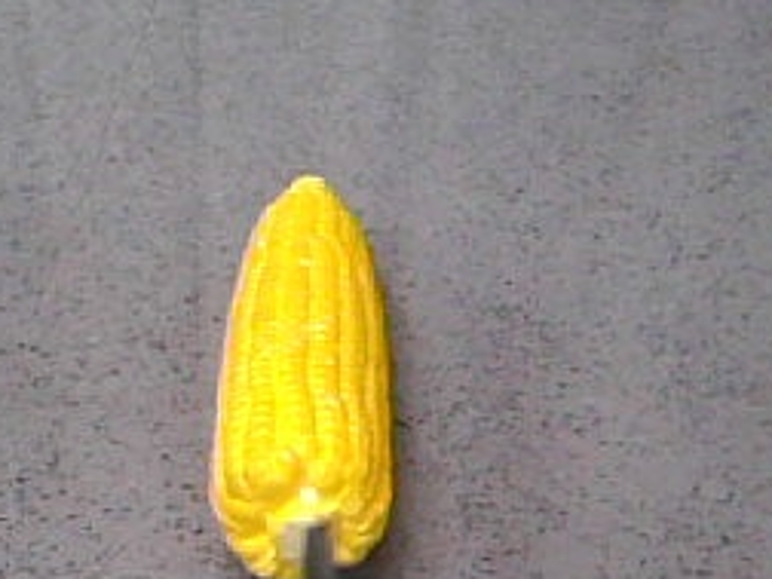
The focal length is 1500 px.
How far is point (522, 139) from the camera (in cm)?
62.0
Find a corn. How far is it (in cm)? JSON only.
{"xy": [307, 359], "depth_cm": 41.3}
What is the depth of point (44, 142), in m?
0.606
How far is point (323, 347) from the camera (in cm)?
41.7
